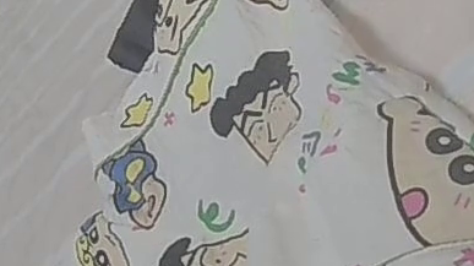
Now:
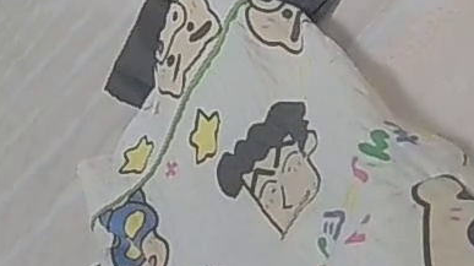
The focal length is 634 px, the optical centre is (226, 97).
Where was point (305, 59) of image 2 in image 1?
[289, 13]
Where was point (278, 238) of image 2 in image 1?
[264, 166]
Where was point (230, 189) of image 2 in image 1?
[222, 130]
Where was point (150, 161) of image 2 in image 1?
[149, 114]
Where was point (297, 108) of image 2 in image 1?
[282, 56]
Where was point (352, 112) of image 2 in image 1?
[328, 50]
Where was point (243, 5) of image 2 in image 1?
out of view
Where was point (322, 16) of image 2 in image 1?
out of view
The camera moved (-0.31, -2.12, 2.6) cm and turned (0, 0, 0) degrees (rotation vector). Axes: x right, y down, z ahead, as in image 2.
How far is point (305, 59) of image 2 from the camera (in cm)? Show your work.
Match in image 1: (289, 13)
Lens distortion: small
Corrected for the turn = (289, 13) rotated by (0, 0, 0) degrees = (289, 13)
Parallax in y = 13 − 59 = -46 px
Pixels from centre = 13 − 97 = -84 px
Depth = (focal length × move down − pixels from centre × move ahead) / parallax = (634 × (-2.12) − (-84) × 2.6) / (-46) = (-1344.08 − (-218.4)) / (-46) = -1125.68 / (-46) = 24.5 cm
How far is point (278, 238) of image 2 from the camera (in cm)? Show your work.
Match in image 1: (264, 166)
Lens distortion: small
Corrected for the turn = (264, 166) rotated by (0, 0, 0) degrees = (264, 166)
Parallax in y = 166 − 238 = -72 px
Pixels from centre = 166 − 97 = 69 px
Depth = (focal length × move down − pixels from centre × move ahead) / parallax = (634 × (-2.12) − 69 × 2.6) / (-72) = (-1344.08 − 179.4) / (-72) = -1523.48 / (-72) = 21.2 cm
